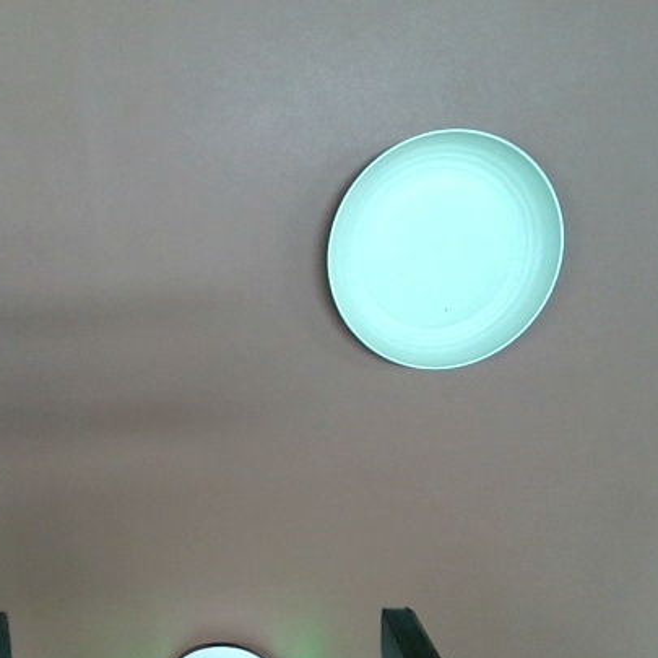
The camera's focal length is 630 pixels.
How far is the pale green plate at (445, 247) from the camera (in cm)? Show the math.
Real size ~ 22.5 cm
Edges: (445, 130), (445, 367)
Apparent size = 367 - 130 = 237 px
Depth = focal length * real size / apparent size = 630 * 22.5 / 237 = 59.8 cm
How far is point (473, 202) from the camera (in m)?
0.601
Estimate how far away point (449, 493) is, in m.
0.699
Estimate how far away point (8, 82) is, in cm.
57.0
